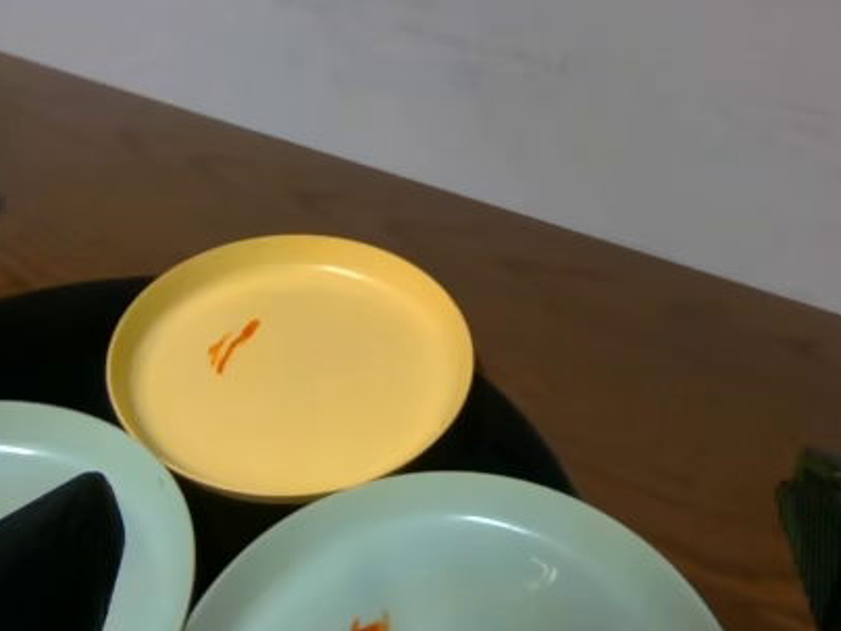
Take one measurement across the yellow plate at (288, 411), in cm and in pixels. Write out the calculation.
Real span ≈ 17.7 cm
Edges: (116, 409), (463, 322)
Span in pixels = √((463 - 116)² + (409 - 322)²) = 358 px
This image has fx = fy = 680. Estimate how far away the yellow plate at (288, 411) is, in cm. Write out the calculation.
Distance = focal length · real span / span in pixels = 680 · 17.7 / 358 = 33.6 cm
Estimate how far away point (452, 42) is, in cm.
57.7
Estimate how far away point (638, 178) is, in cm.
56.5
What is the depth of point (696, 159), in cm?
54.1
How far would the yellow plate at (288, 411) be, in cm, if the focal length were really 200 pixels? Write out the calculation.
Distance = focal length · real span / span in pixels = 200 · 17.7 / 358 = 9.9 cm
